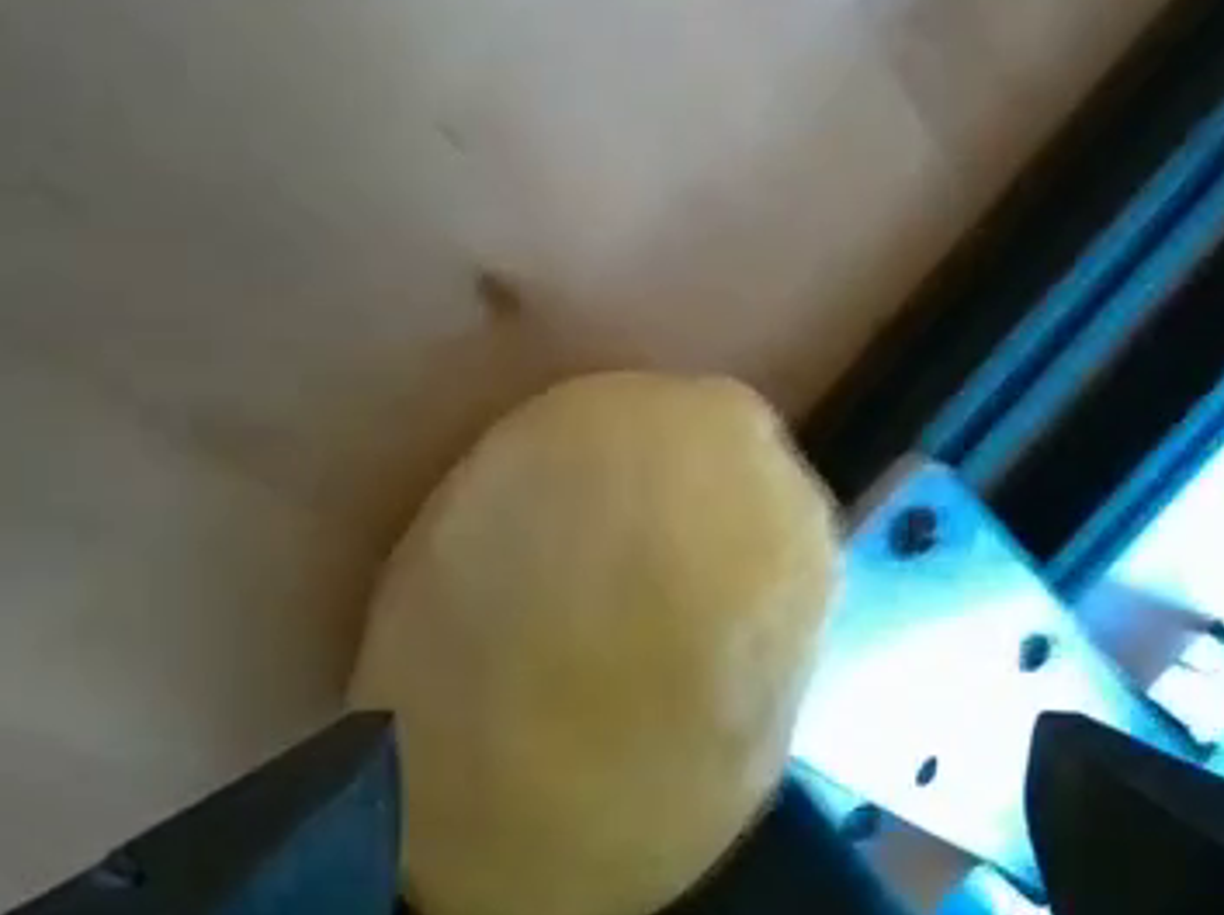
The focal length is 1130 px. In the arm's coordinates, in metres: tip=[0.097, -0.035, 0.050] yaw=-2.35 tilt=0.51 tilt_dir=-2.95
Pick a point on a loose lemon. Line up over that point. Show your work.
Loose lemon: at (598, 646)
Spot straight below the gripper: (642, 631)
Offset right in the image ≈ -0.004 m
Offset up in the image ≈ -0.003 m
Image right, in the arm's axes = (cos(yaw), sin(yaw)) = (cos(-2.35), sin(-2.35)) = (-0.703, -0.711)
Image up, in the arm's axes = (-sin(yaw), cos(yaw)) = (0.711, -0.703)
Move = offset right × image right + offset up × image up = -0.004 × (-0.703, -0.711) + (-0.003) × (0.711, -0.703) = (0.001, 0.005) m
Goal = tip + move = (0.097, -0.035) + (0.001, 0.005) = (0.098, -0.030) m
Length of the move = √(0.001² + 0.005²) = 0.005 m
Lined up already (within 0.02 m)? 0.005 < 0.02, so yes
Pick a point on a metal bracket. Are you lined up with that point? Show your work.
Metal bracket: at (962, 594)
Spot straight below the gripper: (642, 631)
Offset right in the image ≈ 0.067 m
Offset up in the image ≈ -0.031 m (measured parallel to the ground, though from here the point appears above the landing spot)
Image right, in the arm's axes = (cos(yaw), sin(yaw)) = (cos(-2.35), sin(-2.35)) = (-0.703, -0.711)
Image up, in the arm's axes = (-sin(yaw), cos(yaw)) = (0.711, -0.703)
Move = offset right × image right + offset up × image up = 0.067 × (-0.703, -0.711) + (-0.031) × (0.711, -0.703) = (-0.069, -0.026) m
Goal = tip + move = (0.097, -0.035) + (-0.069, -0.026) = (0.028, -0.061) m
Length of the move = √((-0.069)² + (-0.026)²) = 0.074 m
Lined up (within 0.02 m)? 0.074 ≥ 0.02, so no
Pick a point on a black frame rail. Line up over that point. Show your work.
Black frame rail: at (1083, 334)
Spot straight below the gripper: (642, 631)
Offset right in the image ≈ 0.085 m
Offset up in the image ≈ 0.008 m
Image right, in the arm's axes = (cos(yaw), sin(yaw)) = (cos(-2.35), sin(-2.35)) = (-0.703, -0.711)
Image up, in the arm's axes = (-sin(yaw), cos(yaw)) = (0.711, -0.703)
Move = offset right × image right + offset up × image up = 0.085 × (-0.703, -0.711) + 0.008 × (0.711, -0.703) = (-0.054, -0.066) m
Goal = tip + move = (0.097, -0.035) + (-0.054, -0.066) = (0.043, -0.101) m
Length of the move = √((-0.054)² + (-0.066)²) = 0.085 m
Lined up already (within 0.02 m)? 0.085 ≥ 0.02, so no
